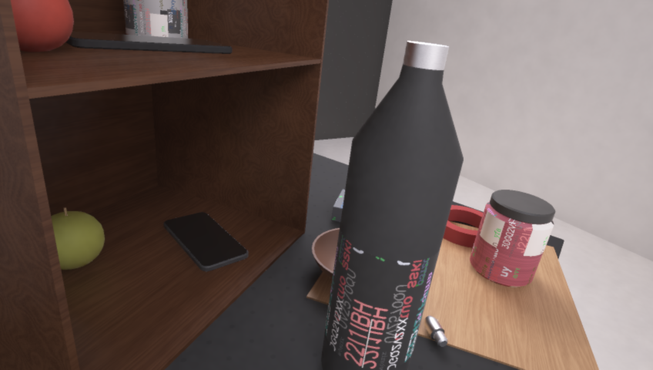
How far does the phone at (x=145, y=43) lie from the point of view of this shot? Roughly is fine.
15 inches
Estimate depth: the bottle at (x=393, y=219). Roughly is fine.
11 inches
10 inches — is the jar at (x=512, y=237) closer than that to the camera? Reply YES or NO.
NO
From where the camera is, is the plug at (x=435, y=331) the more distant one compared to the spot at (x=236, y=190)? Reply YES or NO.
NO
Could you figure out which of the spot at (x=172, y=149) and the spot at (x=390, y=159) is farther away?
the spot at (x=172, y=149)
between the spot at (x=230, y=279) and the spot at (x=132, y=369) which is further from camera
the spot at (x=230, y=279)
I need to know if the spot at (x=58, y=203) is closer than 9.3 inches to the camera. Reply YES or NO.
NO
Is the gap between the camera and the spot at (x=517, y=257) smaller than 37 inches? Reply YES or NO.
YES
